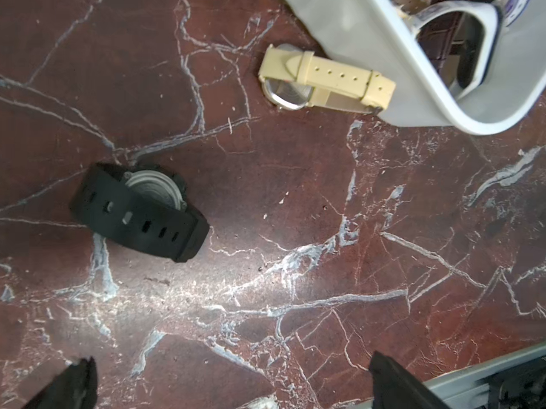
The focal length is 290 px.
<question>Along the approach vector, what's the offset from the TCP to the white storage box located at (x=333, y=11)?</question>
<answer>Still 116 millimetres.</answer>
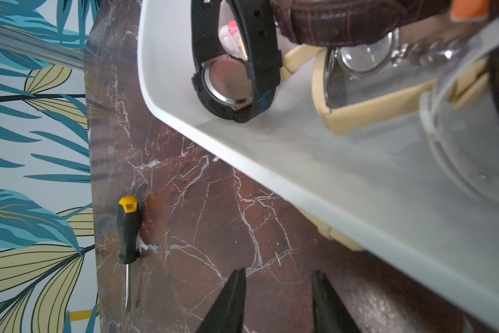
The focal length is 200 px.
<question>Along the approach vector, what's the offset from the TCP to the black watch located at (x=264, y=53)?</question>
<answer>Still 54 millimetres.</answer>
